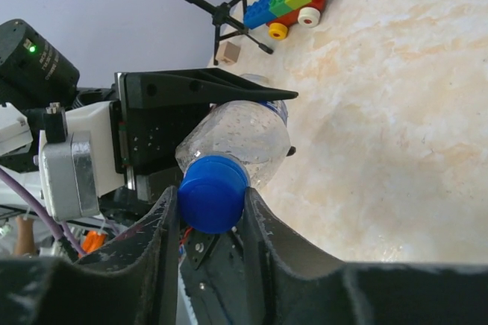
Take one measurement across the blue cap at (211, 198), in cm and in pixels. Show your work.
Physical size: about 3.4 cm
Edges: (203, 232), (221, 156)
Size in pixels = sqrt((221 - 203)^2 + (232 - 156)^2) = 78 px
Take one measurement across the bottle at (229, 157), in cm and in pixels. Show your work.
Physical size: about 5.5 cm
Edges: (193, 130), (264, 184)
Size in pixels = sqrt((264 - 193)^2 + (184 - 130)^2) = 89 px
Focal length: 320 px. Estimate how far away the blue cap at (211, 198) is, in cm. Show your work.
Depth = focal length * physical size / size in pixels = 320 * 3.4 / 78 = 13.9 cm
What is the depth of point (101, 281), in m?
0.043
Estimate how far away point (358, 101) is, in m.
0.329
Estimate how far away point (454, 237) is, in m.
0.221
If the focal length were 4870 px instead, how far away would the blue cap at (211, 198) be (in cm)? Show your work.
Depth = focal length * physical size / size in pixels = 4870 * 3.4 / 78 = 212.3 cm
